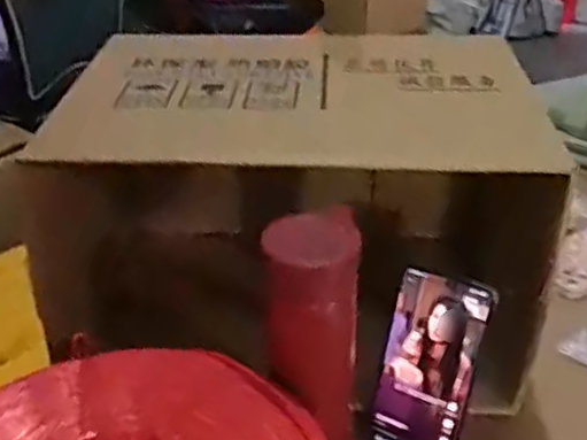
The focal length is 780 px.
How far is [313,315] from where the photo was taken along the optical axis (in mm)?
551

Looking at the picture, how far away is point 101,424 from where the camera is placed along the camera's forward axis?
51.2cm

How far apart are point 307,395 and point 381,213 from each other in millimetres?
383

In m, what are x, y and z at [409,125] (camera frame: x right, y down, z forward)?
(0.093, -0.075, 0.620)

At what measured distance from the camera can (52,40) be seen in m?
1.896

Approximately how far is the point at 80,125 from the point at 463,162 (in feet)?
0.994

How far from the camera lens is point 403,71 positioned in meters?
0.712

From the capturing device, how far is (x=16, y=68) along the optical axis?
1890 millimetres

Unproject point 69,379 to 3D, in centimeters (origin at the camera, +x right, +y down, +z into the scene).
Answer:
(-15.6, 11.2, 54.7)

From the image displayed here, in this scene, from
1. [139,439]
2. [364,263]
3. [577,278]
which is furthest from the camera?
[364,263]

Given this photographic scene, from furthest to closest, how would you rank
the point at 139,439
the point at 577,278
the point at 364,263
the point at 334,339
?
1. the point at 364,263
2. the point at 577,278
3. the point at 334,339
4. the point at 139,439

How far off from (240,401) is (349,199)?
1.379 ft

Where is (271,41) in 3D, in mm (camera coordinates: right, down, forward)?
(-22, -181, 796)

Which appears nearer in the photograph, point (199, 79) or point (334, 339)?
point (334, 339)

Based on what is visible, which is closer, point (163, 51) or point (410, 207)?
point (163, 51)

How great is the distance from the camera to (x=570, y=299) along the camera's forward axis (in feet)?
2.667

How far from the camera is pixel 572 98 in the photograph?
1.146 metres

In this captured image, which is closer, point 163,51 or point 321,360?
point 321,360

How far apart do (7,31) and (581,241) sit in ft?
4.763

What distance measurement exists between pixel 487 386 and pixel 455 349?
101 mm

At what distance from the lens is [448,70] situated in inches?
28.43

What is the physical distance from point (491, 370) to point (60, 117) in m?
0.420

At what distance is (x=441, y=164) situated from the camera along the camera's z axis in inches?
23.31
